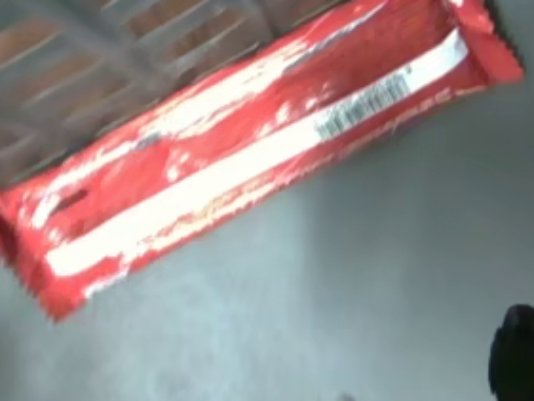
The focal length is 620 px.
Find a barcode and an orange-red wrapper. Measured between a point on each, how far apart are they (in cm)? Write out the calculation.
Barcode: pixel (384, 92), depth: about 18.2 cm
Orange-red wrapper: pixel (401, 50), depth: about 17.8 cm
Gap across the image: about 1.3 cm
Depth gap = 18.2 - 17.8 = 0.4 cm
Straight-line distance = sqrt(gap across the image^2 + depth gap^2) = sqrt(1.3^2 + 0.4^2) = 1.4 cm
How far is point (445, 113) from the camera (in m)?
0.199
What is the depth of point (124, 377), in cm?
21.4
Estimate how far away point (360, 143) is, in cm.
18.9
